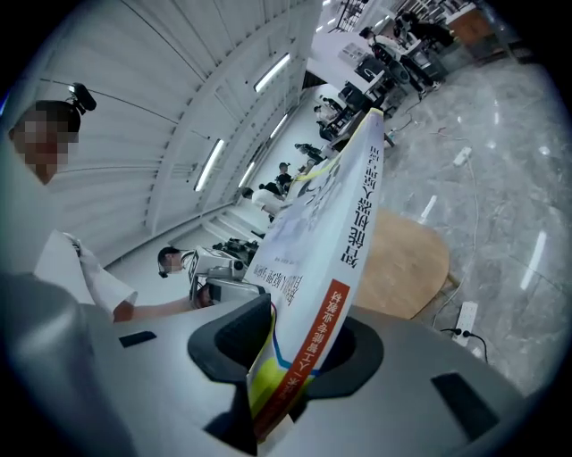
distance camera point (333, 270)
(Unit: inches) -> 2.5in
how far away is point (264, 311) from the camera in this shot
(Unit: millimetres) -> 84mm
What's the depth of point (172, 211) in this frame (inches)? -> 98.2in
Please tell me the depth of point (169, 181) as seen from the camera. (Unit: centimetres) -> 204.0cm
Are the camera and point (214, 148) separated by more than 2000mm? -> yep
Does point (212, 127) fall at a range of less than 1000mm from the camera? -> nope
